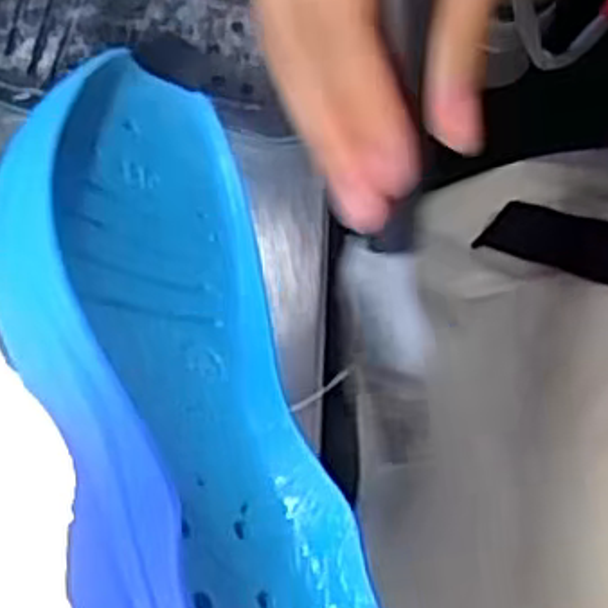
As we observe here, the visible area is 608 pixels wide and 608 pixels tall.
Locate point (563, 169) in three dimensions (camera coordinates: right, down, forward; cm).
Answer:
(13.3, -6.9, 54.5)

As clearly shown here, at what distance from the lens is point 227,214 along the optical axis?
35.2 cm

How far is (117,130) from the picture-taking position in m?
0.329

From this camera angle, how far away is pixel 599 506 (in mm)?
407

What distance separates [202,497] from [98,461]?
0.113 ft

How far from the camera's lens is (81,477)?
25.9cm

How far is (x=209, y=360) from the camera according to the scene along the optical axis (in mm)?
316

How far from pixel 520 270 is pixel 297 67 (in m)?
0.258

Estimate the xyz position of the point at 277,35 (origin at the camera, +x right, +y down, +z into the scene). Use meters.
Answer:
(-0.006, -0.061, 0.242)

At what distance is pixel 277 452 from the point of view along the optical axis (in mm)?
296

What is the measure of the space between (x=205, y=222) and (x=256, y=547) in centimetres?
11.2

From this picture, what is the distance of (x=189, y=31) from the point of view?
562 mm

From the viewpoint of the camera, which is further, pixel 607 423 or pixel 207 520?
pixel 607 423

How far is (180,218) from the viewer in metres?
0.340

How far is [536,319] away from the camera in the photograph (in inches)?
17.88

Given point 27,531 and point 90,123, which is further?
point 27,531

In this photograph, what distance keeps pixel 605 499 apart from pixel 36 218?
0.240 m

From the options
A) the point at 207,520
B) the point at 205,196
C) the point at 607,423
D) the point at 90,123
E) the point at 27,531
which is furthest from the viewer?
the point at 27,531

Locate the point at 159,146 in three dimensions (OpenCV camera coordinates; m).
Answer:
(-0.046, -0.050, 0.343)

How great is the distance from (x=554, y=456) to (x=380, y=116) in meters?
0.230

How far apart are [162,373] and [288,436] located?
3.9 centimetres

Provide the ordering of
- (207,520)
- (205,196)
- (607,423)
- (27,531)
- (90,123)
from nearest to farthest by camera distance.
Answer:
(207,520) → (90,123) → (205,196) → (607,423) → (27,531)

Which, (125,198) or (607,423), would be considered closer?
(125,198)
